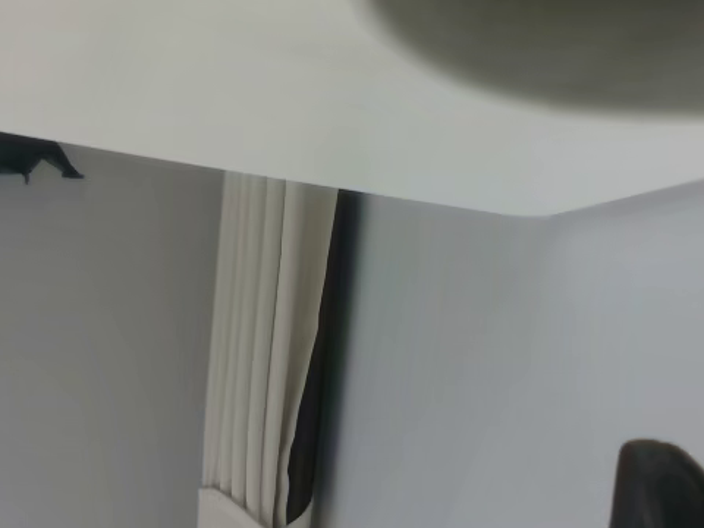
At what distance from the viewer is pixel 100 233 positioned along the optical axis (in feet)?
4.478

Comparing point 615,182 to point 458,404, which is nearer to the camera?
point 615,182

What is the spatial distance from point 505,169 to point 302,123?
0.132 meters

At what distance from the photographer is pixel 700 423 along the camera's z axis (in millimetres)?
537

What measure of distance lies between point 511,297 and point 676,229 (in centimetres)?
20.4

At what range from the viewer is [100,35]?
0.397 metres

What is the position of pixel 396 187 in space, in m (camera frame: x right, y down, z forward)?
(0.031, -0.054, 0.628)

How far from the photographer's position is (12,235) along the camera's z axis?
1.328 metres

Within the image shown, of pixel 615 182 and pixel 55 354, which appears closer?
pixel 615 182

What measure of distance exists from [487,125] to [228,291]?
792mm

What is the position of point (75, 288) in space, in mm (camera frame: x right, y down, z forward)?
(-411, 37, 1351)

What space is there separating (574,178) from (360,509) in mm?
600

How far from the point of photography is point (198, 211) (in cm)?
141.2

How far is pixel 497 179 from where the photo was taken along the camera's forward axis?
57.5 centimetres

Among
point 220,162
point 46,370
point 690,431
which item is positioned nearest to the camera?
point 690,431

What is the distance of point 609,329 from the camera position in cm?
63.0

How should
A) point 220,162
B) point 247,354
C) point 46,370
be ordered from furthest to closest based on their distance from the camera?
point 46,370, point 247,354, point 220,162

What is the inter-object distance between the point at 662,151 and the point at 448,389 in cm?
42.0

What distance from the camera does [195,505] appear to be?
4.541 ft

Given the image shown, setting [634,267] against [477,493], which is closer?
[634,267]

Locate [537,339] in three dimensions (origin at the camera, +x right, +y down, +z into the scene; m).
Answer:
(0.149, 0.061, 0.715)

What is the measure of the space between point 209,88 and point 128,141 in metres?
0.146

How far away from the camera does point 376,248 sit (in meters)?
1.062
